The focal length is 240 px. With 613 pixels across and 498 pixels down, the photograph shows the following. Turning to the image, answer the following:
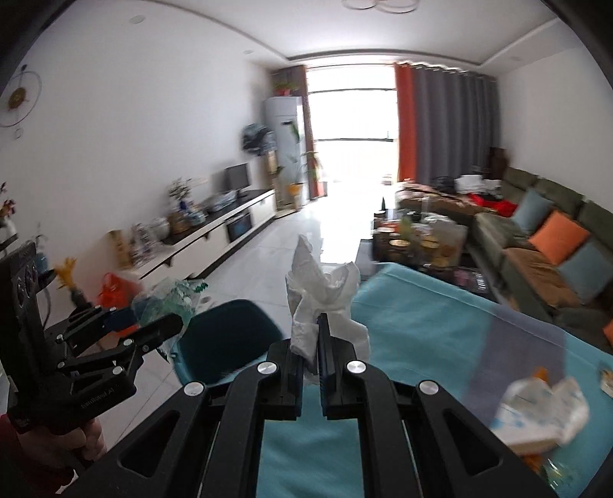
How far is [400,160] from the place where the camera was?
3.10 metres

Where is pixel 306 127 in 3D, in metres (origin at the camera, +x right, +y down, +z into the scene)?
(-0.038, -2.118, 3.183)

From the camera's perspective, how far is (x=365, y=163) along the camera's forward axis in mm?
3878

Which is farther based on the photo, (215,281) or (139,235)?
(215,281)

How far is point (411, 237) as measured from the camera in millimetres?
1051

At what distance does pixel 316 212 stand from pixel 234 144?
146.4 cm

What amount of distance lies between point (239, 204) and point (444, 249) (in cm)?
199.8

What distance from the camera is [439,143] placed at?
274.2 centimetres

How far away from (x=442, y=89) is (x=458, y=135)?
2.497 feet

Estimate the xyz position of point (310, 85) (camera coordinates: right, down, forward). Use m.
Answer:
(0.023, -3.002, 3.091)

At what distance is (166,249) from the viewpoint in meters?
1.52

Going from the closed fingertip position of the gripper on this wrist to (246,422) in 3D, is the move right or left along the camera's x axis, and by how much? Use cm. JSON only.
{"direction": "left", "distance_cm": 1.8}

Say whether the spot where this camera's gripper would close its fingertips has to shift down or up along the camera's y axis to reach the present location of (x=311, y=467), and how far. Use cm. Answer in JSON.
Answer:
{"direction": "down", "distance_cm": 14.9}

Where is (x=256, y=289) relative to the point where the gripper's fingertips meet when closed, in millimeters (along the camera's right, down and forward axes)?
(-396, 145, 1589)

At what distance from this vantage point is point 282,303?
155.8 centimetres

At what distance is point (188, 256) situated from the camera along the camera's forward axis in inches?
65.72

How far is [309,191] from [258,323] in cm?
348.0

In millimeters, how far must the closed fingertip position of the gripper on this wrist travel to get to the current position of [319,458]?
149

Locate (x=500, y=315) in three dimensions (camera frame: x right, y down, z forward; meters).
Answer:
(0.312, 0.082, 0.283)

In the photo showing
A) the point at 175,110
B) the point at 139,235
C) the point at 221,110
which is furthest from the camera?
the point at 221,110

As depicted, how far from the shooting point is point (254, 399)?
0.06 m

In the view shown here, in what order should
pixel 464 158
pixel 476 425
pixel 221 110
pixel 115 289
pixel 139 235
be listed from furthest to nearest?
pixel 464 158
pixel 221 110
pixel 139 235
pixel 115 289
pixel 476 425

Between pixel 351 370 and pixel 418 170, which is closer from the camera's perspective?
pixel 351 370

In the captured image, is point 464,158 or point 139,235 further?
point 464,158

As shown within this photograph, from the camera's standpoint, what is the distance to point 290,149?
305.3cm

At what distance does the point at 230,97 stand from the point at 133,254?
7.190 feet
